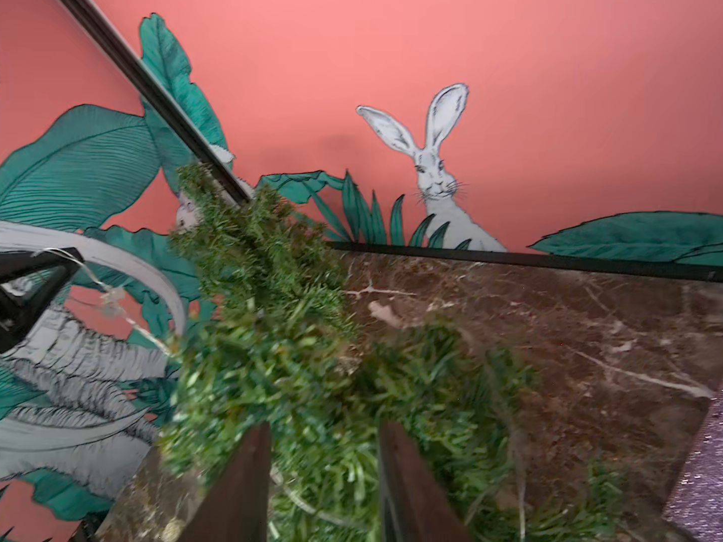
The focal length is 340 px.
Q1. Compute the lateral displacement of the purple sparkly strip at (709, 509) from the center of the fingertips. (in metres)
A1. 0.325 metres to the right

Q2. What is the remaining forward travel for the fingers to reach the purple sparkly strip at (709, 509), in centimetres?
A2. 10.0 centimetres

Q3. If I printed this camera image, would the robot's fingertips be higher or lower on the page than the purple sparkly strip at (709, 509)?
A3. higher

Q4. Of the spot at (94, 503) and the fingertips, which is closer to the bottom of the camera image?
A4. the spot at (94, 503)

